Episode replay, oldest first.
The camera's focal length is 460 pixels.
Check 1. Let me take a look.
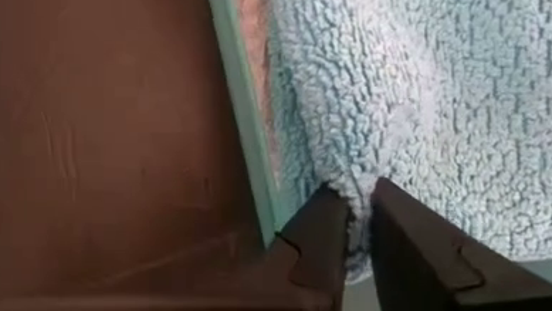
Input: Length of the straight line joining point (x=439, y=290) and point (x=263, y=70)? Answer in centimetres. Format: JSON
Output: {"answer_cm": 7.6}
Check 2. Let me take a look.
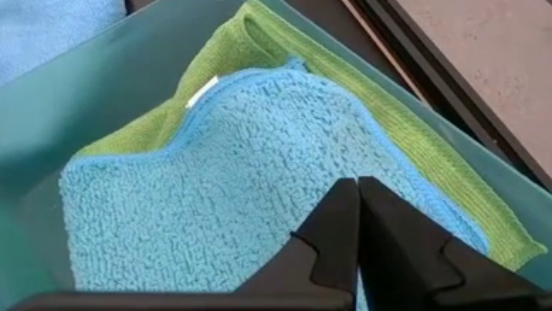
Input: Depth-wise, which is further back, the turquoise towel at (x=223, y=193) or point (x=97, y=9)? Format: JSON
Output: {"answer": "point (x=97, y=9)"}
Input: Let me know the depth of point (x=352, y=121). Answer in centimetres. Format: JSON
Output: {"answer_cm": 20.0}
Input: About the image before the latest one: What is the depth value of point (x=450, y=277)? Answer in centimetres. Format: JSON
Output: {"answer_cm": 6.1}
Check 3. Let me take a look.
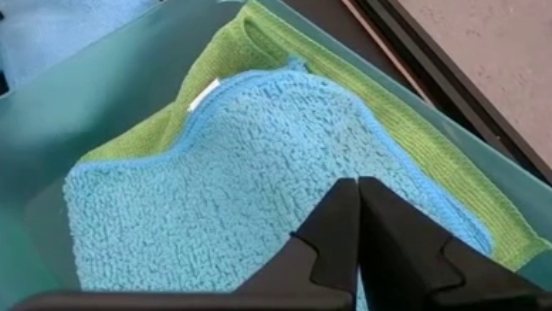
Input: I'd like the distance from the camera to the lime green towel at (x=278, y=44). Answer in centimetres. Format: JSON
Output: {"answer_cm": 24.3}
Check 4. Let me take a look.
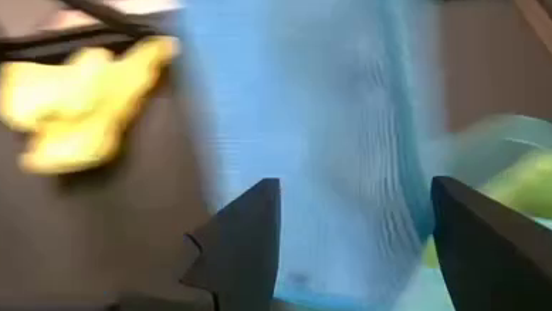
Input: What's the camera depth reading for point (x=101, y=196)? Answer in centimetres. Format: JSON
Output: {"answer_cm": 44.5}
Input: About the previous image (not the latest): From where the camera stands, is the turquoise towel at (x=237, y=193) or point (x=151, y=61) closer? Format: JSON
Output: {"answer": "turquoise towel at (x=237, y=193)"}
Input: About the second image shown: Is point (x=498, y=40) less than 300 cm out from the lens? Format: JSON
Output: {"answer": true}
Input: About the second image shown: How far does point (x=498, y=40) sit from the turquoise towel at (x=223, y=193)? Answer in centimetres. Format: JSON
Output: {"answer_cm": 145.9}
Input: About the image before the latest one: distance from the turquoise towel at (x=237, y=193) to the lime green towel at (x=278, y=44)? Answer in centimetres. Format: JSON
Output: {"answer_cm": 8.6}
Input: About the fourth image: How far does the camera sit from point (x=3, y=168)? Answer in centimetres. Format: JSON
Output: {"answer_cm": 51.6}
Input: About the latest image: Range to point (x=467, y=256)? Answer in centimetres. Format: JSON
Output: {"answer_cm": 8.4}
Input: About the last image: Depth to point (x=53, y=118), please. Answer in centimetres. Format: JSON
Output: {"answer_cm": 52.3}
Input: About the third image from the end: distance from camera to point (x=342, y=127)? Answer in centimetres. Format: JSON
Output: {"answer_cm": 19.8}
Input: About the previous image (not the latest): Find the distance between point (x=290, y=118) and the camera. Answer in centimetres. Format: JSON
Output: {"answer_cm": 21.3}
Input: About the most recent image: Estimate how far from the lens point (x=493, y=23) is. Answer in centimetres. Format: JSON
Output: {"answer_cm": 49.3}
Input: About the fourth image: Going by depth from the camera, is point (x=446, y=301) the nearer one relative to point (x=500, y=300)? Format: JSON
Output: {"answer": false}
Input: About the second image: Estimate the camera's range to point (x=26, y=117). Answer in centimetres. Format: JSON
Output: {"answer_cm": 24.5}
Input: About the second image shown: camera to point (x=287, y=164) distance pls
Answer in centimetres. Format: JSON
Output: {"answer_cm": 19.7}
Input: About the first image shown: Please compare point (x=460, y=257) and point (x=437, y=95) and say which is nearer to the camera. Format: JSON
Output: {"answer": "point (x=460, y=257)"}
